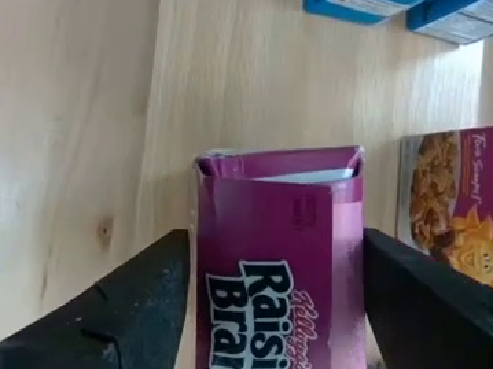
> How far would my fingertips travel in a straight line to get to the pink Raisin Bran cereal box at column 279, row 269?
0.017m
